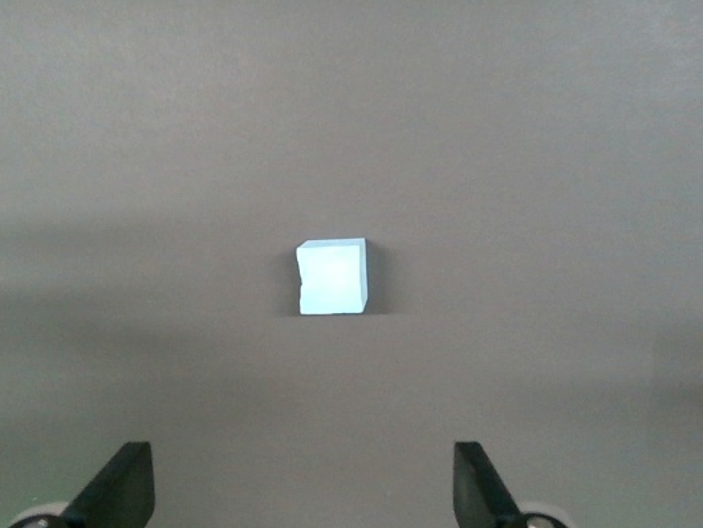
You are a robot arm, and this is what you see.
### Pick the farther one: the sky-blue cube seen at x=334, y=277 or the spot at pixel x=219, y=499.
A: the sky-blue cube seen at x=334, y=277
B: the spot at pixel x=219, y=499
B: the spot at pixel x=219, y=499

### Please verify whether the lens is less than 83 cm from the spot at pixel x=374, y=25.
A: No
B: Yes
B: Yes

### Depth difference? the spot at pixel x=60, y=417 vs. the spot at pixel x=468, y=80.
A: 18.5 cm
B: 5.2 cm
C: 34.9 cm
D: 9.8 cm
D: 9.8 cm

### Out of the spot at pixel x=352, y=508 and the spot at pixel x=466, y=496, which is closer in?
A: the spot at pixel x=466, y=496
B: the spot at pixel x=352, y=508
A: the spot at pixel x=466, y=496

